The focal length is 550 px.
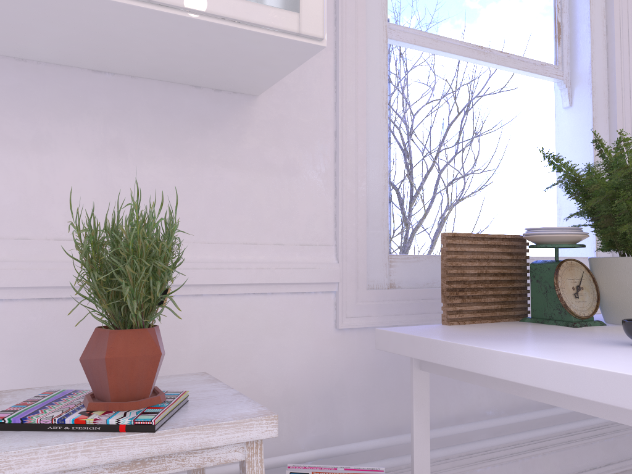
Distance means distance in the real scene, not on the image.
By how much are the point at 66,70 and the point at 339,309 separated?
93 cm

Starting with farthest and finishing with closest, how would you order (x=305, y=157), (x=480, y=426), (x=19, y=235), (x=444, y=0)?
(x=444, y=0) > (x=480, y=426) > (x=305, y=157) > (x=19, y=235)

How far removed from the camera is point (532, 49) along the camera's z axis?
2.25m

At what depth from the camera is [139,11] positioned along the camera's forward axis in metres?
1.00

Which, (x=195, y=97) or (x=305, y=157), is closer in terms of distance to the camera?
(x=195, y=97)

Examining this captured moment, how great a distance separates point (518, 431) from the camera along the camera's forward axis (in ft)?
6.28

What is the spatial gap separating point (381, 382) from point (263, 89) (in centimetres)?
92

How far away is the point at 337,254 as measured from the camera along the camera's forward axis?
5.22 feet

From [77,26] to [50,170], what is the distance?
349mm

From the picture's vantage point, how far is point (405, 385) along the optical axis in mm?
1694

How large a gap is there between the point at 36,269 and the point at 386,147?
106cm

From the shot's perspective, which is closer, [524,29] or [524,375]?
[524,375]

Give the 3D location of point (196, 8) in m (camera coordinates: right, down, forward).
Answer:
(-0.22, -0.43, 1.02)

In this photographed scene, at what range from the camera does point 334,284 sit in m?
1.58

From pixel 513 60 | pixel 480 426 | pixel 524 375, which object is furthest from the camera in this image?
pixel 513 60

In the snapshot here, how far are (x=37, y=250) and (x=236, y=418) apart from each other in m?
0.68

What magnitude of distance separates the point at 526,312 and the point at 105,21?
1.25 meters

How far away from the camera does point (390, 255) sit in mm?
1734

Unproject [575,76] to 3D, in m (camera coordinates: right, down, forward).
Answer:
(1.10, -0.68, 2.32)

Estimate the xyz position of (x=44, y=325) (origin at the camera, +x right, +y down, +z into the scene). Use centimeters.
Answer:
(-61, 20, 124)

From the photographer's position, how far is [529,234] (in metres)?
1.44

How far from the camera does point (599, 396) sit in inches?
31.6

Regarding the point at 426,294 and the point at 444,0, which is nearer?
the point at 426,294
